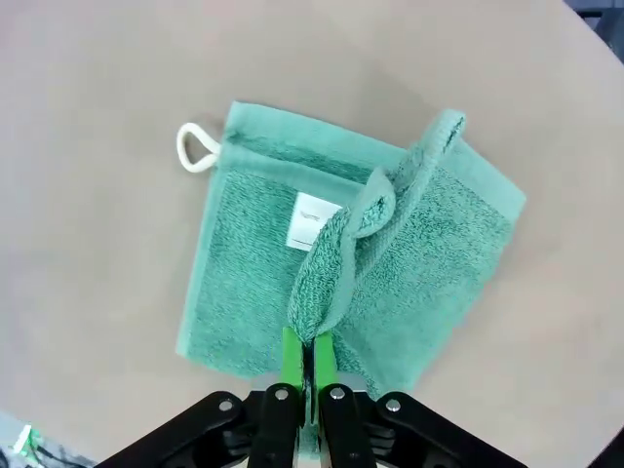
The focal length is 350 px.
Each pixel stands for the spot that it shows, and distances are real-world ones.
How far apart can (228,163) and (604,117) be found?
0.284 metres

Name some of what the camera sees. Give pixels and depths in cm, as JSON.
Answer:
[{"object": "towel", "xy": [409, 264], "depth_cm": 20.6}, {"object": "white label", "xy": [310, 219], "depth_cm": 20.8}]

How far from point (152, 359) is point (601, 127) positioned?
0.401 meters

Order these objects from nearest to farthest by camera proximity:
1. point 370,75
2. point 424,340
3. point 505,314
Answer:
1. point 370,75
2. point 424,340
3. point 505,314

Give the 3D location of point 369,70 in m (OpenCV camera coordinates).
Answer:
(0.032, -0.099, 0.187)

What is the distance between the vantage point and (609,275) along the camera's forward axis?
0.810 ft

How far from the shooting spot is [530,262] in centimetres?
23.5

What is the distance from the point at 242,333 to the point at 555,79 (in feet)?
0.941

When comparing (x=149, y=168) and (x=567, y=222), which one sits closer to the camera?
(x=149, y=168)

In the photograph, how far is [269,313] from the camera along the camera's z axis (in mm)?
229

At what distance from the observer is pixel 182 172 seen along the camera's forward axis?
20.2 centimetres

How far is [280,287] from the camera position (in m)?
0.222

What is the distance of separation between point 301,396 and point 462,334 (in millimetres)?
194

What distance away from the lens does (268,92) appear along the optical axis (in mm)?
189

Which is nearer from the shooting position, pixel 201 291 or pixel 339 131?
pixel 339 131

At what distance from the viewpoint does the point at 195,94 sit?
0.611ft

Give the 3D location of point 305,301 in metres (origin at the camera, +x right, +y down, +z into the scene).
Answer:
(-0.003, 0.023, 0.137)

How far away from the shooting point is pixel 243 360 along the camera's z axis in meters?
0.244
